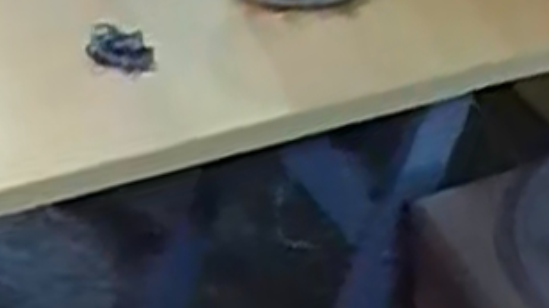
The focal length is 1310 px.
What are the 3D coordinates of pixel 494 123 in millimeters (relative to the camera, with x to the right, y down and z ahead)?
(122, -17, 722)

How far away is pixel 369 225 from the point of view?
31.45 inches

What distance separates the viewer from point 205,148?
0.539 m

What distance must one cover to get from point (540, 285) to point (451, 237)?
59mm

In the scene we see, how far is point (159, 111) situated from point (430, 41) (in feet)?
0.398

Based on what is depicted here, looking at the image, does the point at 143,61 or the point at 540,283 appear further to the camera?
the point at 540,283

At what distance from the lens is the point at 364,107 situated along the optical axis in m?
0.545

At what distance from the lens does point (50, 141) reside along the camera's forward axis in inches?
22.50

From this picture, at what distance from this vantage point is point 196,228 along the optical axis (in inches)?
50.69

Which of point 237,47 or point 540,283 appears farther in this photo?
point 540,283

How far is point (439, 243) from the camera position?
2.507ft

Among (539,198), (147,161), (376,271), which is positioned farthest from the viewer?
(376,271)

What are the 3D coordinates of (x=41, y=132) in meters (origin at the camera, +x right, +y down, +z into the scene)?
(-0.100, -0.009, 0.577)

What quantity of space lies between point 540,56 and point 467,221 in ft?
0.655

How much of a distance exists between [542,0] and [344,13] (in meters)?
0.093

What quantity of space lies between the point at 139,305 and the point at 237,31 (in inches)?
27.78

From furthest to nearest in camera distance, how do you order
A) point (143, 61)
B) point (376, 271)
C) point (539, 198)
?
1. point (376, 271)
2. point (539, 198)
3. point (143, 61)

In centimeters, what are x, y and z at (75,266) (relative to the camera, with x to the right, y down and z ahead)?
(-20.1, 11.5, 134.4)

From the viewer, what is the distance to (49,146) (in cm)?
57.2

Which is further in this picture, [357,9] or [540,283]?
[540,283]

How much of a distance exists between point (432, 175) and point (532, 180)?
0.057 metres

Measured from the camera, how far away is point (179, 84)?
558 millimetres

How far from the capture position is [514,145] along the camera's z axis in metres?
0.730
